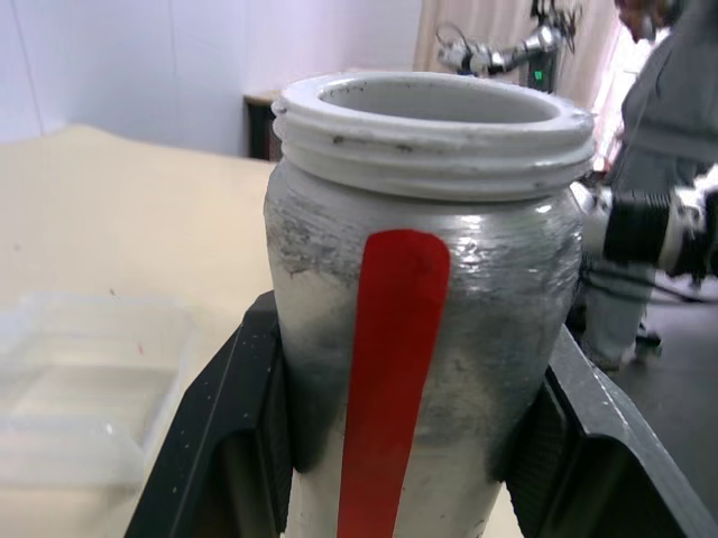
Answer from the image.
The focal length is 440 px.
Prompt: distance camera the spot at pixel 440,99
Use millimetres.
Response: 74 mm

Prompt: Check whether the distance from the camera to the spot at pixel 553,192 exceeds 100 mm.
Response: No

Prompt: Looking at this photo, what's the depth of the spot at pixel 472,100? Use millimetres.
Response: 73 mm

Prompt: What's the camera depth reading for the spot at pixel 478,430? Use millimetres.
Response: 63 mm

